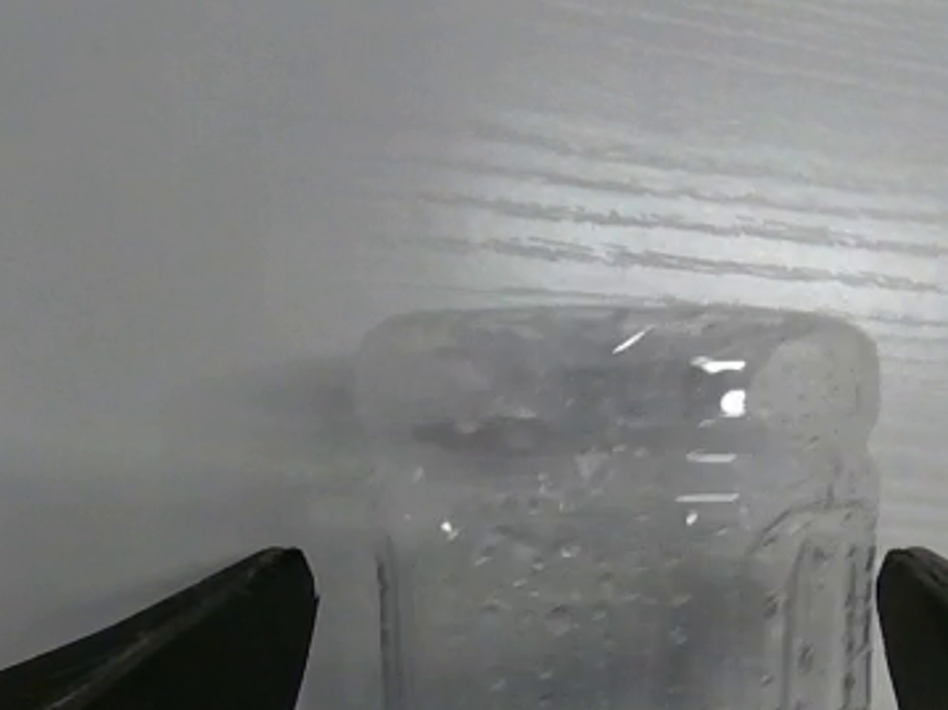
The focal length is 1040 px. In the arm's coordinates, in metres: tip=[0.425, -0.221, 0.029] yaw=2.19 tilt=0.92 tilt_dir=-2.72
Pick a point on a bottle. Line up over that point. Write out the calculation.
Bottle: at (621, 677)
Spot straight below the gripper: (590, 568)
Gap right in the image: about 0.002 m
Gap up in the image: about -0.014 m
Image right, in the arm's axes = (cos(yaw), sin(yaw)) = (cos(2.19), sin(2.19)) = (-0.580, 0.814)
Image up, in the arm's axes = (-sin(yaw), cos(yaw)) = (-0.814, -0.580)
Move = gap right * image right + gap up * image up = 0.002 * (-0.580, 0.814) + (-0.014) * (-0.814, -0.580) = (0.010, 0.010) m
Goal = tip + move = (0.425, -0.221) + (0.010, 0.010) = (0.435, -0.211) m
Length of the move = sqrt(0.010^2 + 0.010^2) = 0.014 m
Lined up before the move (within 0.02 m)? 0.014 < 0.02, so yes
